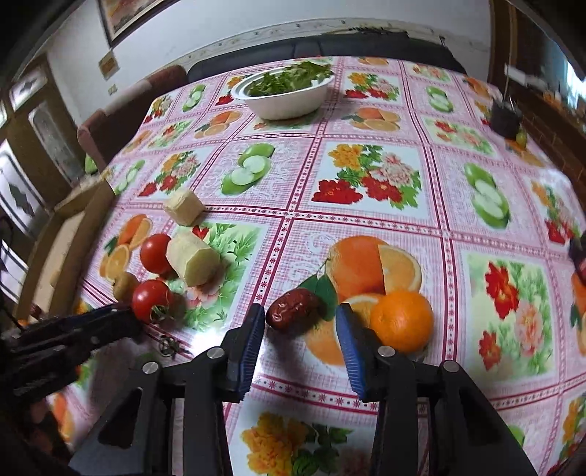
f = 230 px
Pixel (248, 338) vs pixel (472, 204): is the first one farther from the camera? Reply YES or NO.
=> NO.
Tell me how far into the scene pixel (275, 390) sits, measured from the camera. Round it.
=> 11 cm.
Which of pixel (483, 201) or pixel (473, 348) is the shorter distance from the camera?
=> Pixel (473, 348).
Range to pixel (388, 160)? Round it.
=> 20 cm.
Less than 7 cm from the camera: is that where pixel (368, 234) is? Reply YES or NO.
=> NO.
